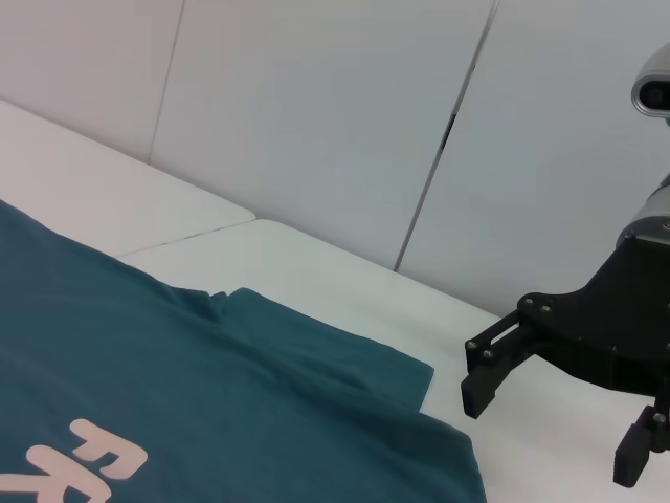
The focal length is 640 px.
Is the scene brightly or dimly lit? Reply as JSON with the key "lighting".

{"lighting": "bright"}

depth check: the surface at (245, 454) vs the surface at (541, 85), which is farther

The surface at (541, 85).

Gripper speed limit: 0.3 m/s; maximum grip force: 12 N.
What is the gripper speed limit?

The gripper speed limit is 0.3 m/s.

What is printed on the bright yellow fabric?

The fabric is dark teal rather than yellow, and it has pale pinkish lettering on it.

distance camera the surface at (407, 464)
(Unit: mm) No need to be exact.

410 mm.

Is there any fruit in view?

No, none is visible.

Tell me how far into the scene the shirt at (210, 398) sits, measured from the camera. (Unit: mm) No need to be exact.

414 mm.

